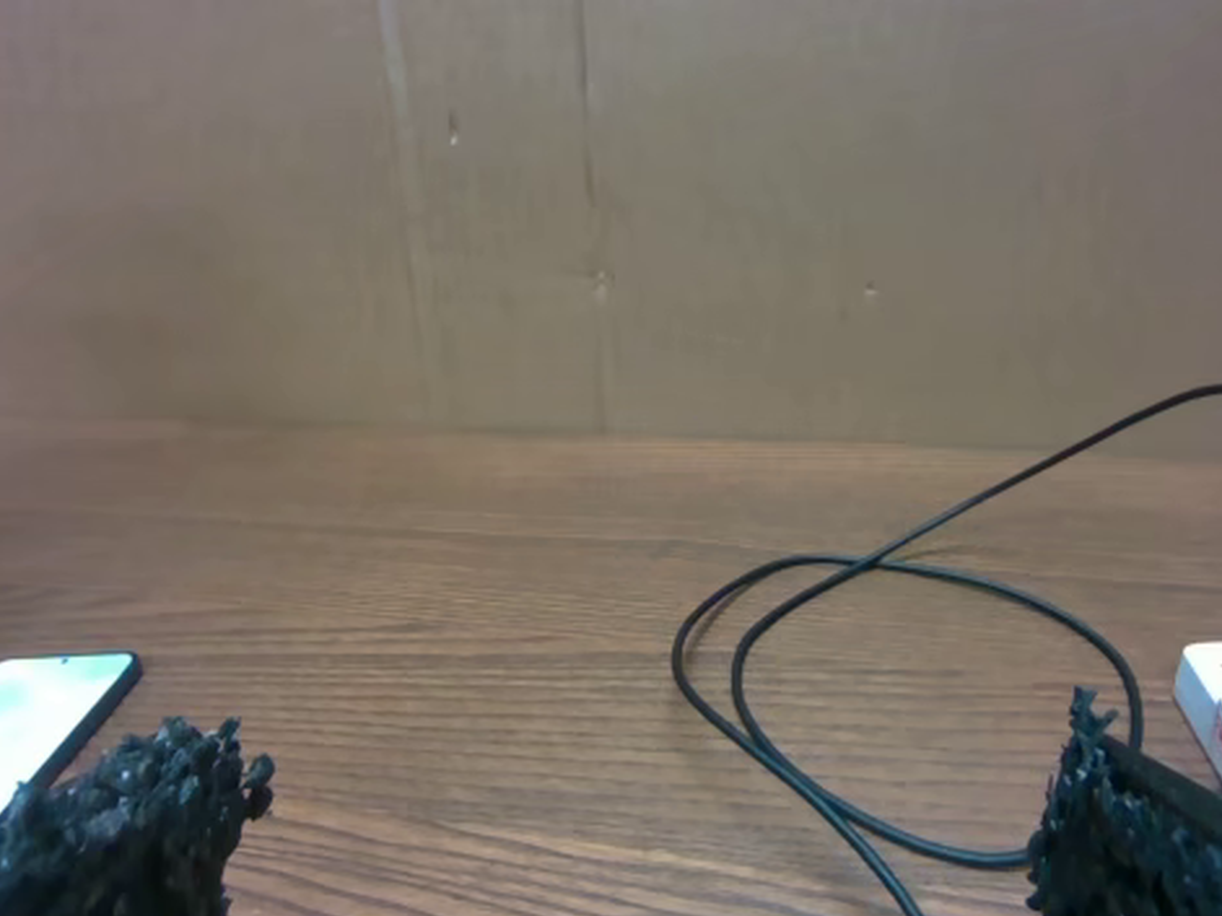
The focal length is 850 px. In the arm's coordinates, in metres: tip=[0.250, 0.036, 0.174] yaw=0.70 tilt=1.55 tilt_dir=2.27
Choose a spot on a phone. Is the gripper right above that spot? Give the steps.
Phone: pixel (14, 727)
Going straight down, the gripper lands: below the image
Error right in the image ≈ -0.293 m
Error up in the image ≈ 0.213 m
Image right, in the arm's axes = (cos(yaw), sin(yaw)) = (cos(0.70), sin(0.70)) = (0.765, 0.644)
Image up, in the arm's axes = (-sin(yaw), cos(yaw)) = (-0.644, 0.765)
Move = error right * image right + error up * image up = -0.293 * (0.765, 0.644) + 0.213 * (-0.644, 0.765) = (-0.361, -0.026) m
Goal = tip + move = (0.250, 0.036) + (-0.361, -0.026) = (-0.111, 0.010) m
Length of the move = sqrt((-0.361)^2 + (-0.026)^2) = 0.362 m
Lined up (within 0.02 m)? 0.362 >= 0.02, so no
